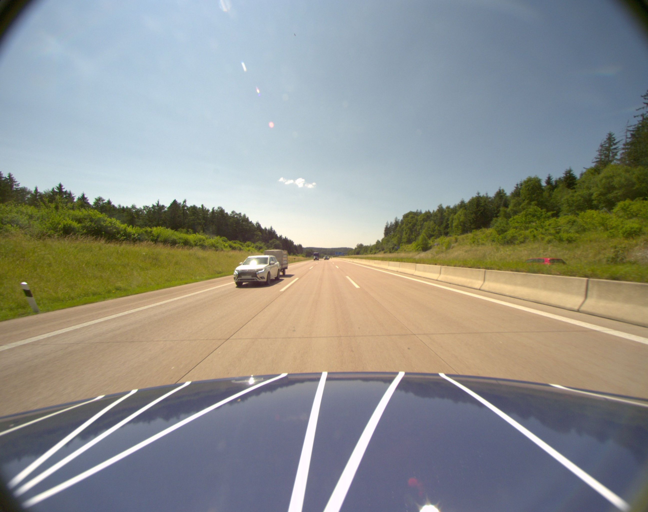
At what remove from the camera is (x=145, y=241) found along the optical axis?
2436 centimetres

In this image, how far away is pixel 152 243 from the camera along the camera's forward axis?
25.1 metres

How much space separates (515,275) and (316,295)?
714 cm

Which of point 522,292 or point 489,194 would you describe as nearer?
point 522,292

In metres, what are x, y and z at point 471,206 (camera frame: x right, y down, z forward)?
(49.76, -17.53, 77.46)

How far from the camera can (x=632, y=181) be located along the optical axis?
35979mm

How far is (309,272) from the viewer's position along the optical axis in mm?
23303

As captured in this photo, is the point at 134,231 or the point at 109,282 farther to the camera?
the point at 134,231

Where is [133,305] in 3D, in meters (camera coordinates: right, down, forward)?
(-7.16, 1.77, 8.51)

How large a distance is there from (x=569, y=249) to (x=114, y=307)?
1813 inches

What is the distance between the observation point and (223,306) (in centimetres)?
788

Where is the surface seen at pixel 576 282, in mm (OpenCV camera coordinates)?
(6570, 619, 5949)

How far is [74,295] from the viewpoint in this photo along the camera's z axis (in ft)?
34.8

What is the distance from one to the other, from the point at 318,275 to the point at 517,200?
6903 centimetres

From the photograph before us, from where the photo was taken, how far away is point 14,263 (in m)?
10.8

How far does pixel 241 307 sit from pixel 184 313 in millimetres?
1646

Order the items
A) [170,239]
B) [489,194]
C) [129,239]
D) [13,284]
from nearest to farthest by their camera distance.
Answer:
1. [13,284]
2. [129,239]
3. [170,239]
4. [489,194]

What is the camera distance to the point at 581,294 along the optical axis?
5.51 meters

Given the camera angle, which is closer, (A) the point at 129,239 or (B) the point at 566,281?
(B) the point at 566,281

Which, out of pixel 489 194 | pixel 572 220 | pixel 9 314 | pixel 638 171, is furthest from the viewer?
pixel 489 194

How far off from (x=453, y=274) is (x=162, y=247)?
26191 mm

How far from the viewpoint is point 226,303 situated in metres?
8.53

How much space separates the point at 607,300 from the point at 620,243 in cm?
3426
